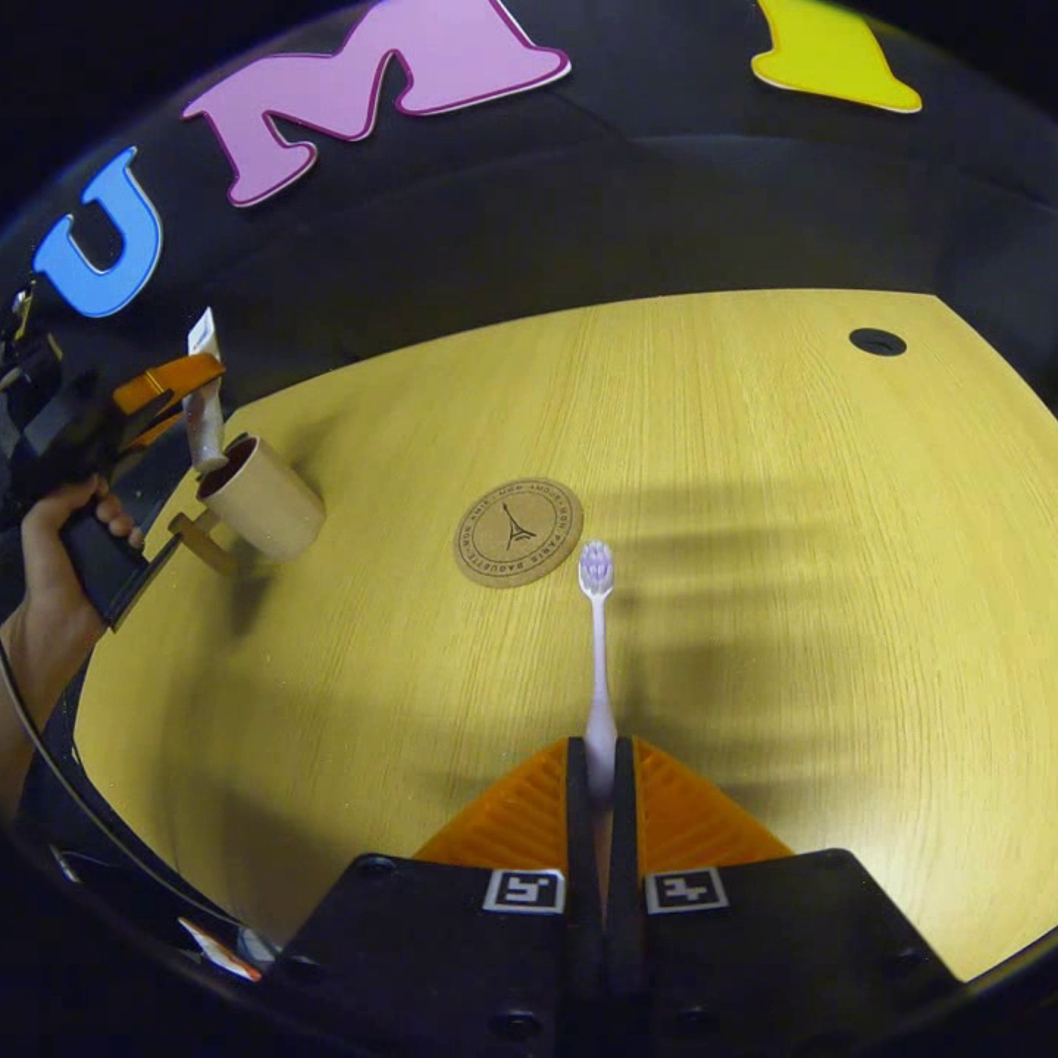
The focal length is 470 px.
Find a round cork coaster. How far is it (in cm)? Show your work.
Pixel: (516, 531)
Opposite edges: (457, 563), (578, 503)
Span in pixels = √((578 − 457)² + (563 − 503)²) = 135 px
Physical span ≈ 9.4 cm
Depth = focal length × physical span ÷ span in pixels = 470 × 9.4 ÷ 135 = 32.7 cm
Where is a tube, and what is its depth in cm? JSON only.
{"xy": [202, 425], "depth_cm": 26.9}
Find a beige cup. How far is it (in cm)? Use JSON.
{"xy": [260, 495], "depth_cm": 31.3}
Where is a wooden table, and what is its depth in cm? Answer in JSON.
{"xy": [813, 588], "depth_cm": 23.3}
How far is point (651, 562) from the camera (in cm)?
27.3
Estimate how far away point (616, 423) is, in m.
0.356
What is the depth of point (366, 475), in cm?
40.7
